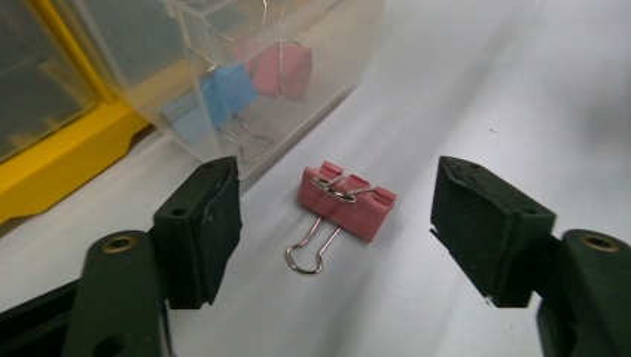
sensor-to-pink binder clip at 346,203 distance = 143 millimetres
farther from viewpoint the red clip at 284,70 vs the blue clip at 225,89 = the red clip
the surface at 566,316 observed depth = 62 millimetres
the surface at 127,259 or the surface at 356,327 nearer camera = the surface at 127,259
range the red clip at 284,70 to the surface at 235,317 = 99 millimetres
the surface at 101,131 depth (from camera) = 160 millimetres
